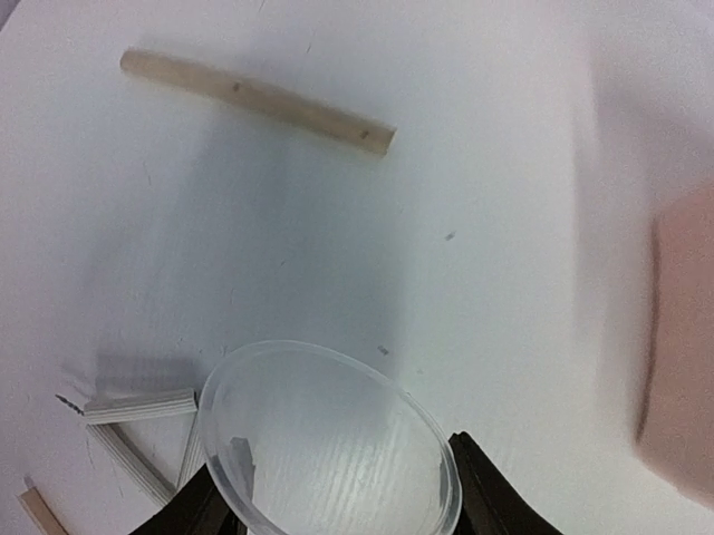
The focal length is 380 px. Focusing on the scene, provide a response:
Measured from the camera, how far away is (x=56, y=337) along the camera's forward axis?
0.150m

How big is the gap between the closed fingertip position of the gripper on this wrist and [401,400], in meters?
0.075

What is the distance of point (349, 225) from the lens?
0.562 feet

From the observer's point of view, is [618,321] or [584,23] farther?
[584,23]

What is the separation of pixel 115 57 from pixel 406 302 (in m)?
0.214

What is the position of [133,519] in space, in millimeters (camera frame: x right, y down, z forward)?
(-108, 132, 140)

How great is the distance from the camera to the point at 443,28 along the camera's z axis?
193 mm

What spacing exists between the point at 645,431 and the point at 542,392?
0.303 feet

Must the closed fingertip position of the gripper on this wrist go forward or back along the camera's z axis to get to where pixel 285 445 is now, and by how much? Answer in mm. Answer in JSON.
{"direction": "forward", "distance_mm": 61}

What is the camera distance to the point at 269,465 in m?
0.152

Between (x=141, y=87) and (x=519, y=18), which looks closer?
(x=141, y=87)

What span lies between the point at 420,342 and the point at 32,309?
7.80 inches

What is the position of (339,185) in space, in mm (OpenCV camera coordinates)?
(-3, -35, 174)

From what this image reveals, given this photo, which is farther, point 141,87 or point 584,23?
point 584,23

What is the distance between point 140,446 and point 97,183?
13.2cm

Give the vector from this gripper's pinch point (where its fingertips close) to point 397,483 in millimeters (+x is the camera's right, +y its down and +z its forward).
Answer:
(25, 53, 66)

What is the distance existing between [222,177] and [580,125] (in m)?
0.209

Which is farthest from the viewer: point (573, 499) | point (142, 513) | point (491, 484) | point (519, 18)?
point (519, 18)

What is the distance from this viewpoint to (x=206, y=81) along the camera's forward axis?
0.553ft

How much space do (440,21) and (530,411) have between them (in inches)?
8.90

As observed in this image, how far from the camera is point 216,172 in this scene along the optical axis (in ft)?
0.555

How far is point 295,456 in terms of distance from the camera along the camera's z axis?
0.154 m

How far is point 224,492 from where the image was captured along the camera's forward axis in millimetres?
70

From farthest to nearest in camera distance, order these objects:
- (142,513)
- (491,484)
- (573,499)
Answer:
(573,499) → (142,513) → (491,484)

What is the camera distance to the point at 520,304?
174 mm

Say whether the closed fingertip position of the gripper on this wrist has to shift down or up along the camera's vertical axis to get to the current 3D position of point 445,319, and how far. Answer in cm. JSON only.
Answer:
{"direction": "up", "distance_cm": 2.6}

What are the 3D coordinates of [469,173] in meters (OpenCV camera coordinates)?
(0.062, -0.044, 0.181)
